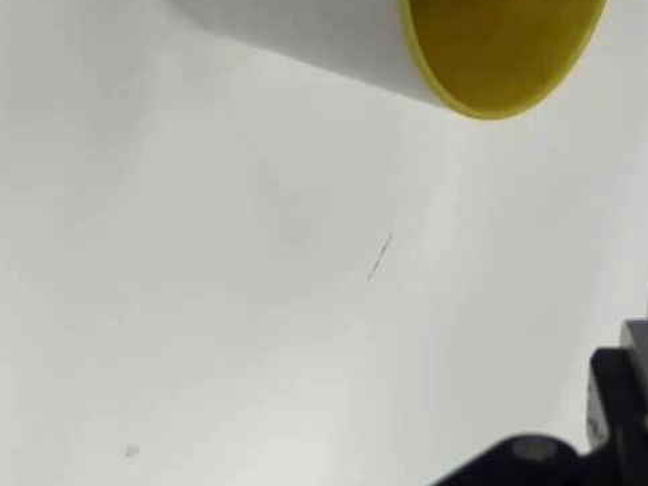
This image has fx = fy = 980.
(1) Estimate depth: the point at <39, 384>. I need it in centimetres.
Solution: 29.2cm
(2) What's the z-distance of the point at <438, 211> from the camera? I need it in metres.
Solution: 0.388m
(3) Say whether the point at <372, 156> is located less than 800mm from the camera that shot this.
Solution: yes
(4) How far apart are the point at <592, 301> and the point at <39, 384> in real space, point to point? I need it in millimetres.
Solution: 302mm
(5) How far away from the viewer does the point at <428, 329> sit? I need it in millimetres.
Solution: 410mm
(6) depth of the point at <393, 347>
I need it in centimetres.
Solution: 39.7cm
